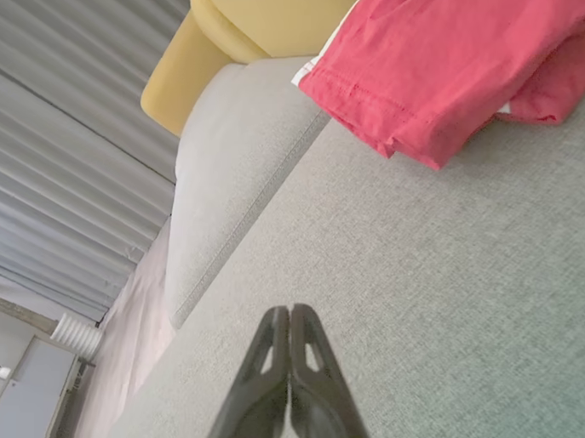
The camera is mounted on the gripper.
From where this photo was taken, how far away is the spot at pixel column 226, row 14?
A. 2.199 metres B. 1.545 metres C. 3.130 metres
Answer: B
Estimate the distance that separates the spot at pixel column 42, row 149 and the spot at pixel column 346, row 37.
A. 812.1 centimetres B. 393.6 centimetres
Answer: B
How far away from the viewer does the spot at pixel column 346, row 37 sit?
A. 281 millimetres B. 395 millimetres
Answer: A
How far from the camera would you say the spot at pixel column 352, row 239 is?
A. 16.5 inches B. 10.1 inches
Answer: B
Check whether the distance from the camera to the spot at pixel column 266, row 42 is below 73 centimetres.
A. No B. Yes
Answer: A
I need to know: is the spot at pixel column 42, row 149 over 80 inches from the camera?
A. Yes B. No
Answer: A
